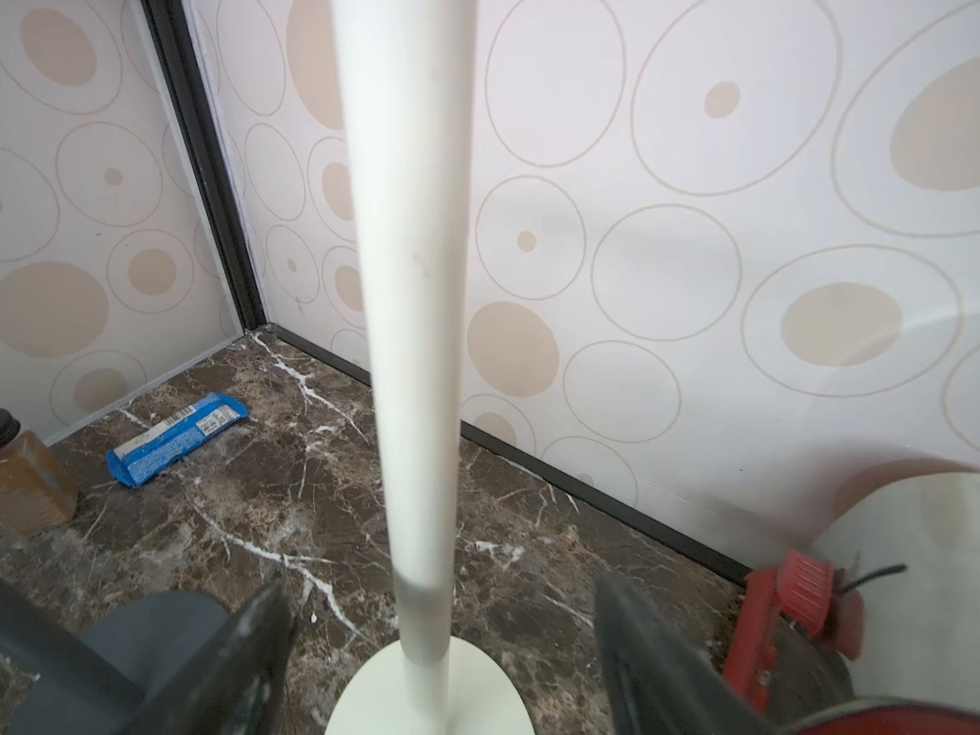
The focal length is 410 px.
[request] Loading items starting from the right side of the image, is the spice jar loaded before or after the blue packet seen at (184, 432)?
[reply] After.
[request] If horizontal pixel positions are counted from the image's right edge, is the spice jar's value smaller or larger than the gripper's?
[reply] Larger.
